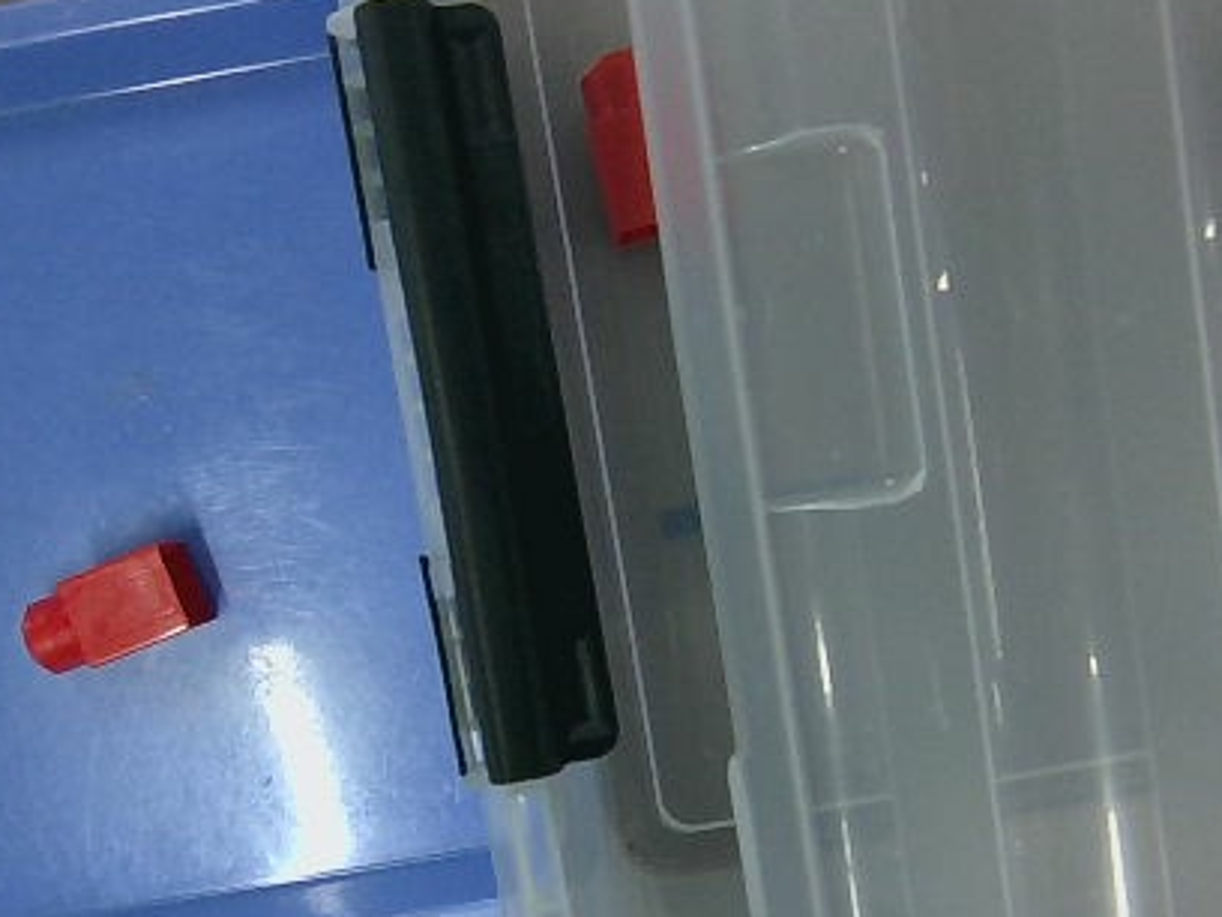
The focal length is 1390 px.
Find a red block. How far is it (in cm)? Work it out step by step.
Pixel: (148, 594)
Endpoints: (27, 646), (198, 575)
Apparent span = √((198 − 27)² + (646 − 575)²) = 185 px
Actual span ≈ 6.2 cm
Distance = focal length × actual span ÷ apparent span = 1390 × 6.2 ÷ 185 = 46.6 cm
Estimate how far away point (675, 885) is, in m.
0.491
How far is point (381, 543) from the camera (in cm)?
49.4
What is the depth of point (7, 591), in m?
0.496
